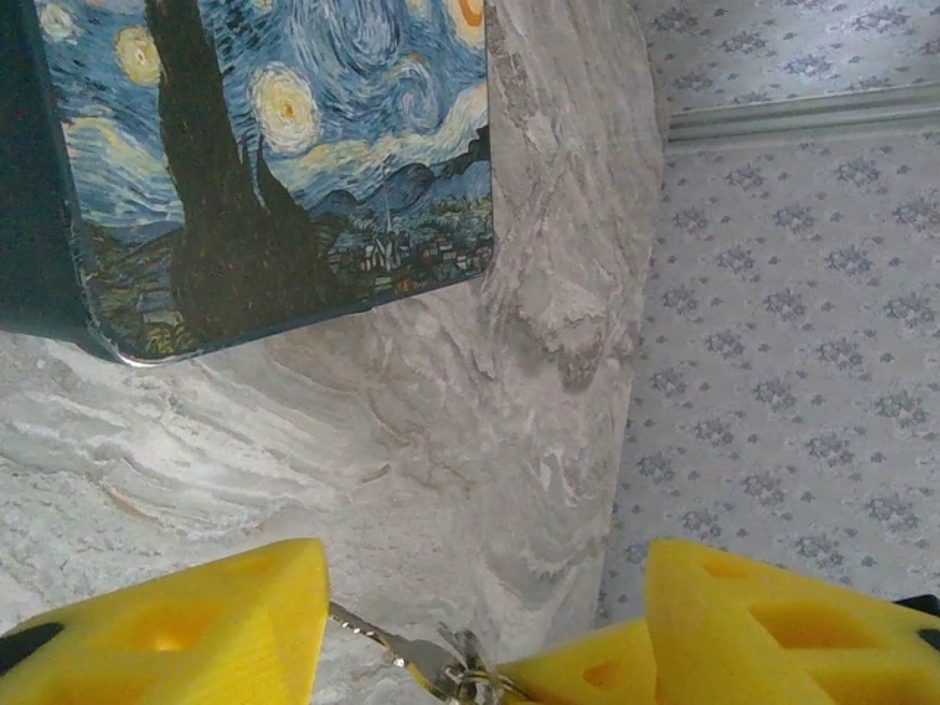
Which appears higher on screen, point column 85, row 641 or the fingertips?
The fingertips

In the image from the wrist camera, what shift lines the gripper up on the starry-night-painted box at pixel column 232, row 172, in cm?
Left by 6.4 centimetres, then up by 4.8 centimetres

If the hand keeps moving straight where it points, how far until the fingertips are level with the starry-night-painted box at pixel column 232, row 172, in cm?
8.5 centimetres

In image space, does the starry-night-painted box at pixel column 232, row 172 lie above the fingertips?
Yes

